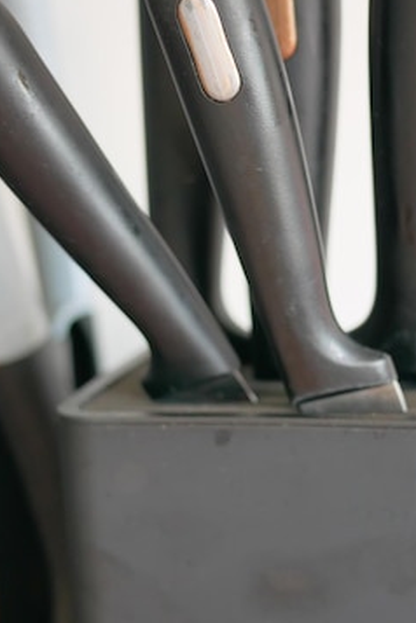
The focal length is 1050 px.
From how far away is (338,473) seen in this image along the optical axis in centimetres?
26

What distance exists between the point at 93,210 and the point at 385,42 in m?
0.08

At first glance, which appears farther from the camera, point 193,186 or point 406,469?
point 193,186

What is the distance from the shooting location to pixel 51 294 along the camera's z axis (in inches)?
16.4

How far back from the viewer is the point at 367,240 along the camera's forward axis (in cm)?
43

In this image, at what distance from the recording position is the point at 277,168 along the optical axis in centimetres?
24

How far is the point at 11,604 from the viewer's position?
1.28 feet

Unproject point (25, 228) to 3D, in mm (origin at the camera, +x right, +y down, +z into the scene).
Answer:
(-84, -38, 485)

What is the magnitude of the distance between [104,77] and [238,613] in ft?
0.86

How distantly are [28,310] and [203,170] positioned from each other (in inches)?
3.8

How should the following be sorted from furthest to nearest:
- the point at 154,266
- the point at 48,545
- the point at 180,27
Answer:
the point at 48,545, the point at 154,266, the point at 180,27

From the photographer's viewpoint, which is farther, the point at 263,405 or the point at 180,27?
the point at 263,405

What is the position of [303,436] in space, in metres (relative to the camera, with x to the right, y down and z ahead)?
(0.02, 0.03, 0.26)

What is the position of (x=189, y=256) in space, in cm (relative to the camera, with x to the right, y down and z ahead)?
(-1, -2, 32)

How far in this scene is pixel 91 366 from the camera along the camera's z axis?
1.32 ft

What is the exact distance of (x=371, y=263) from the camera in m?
0.43

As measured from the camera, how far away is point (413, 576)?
10.1 inches

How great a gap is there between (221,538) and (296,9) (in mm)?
137

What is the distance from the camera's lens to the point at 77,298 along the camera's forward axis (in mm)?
420

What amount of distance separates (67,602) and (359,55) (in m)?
0.24

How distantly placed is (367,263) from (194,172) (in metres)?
0.15

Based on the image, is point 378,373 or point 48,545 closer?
point 378,373

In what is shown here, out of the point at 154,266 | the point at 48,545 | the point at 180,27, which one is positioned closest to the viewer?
the point at 180,27
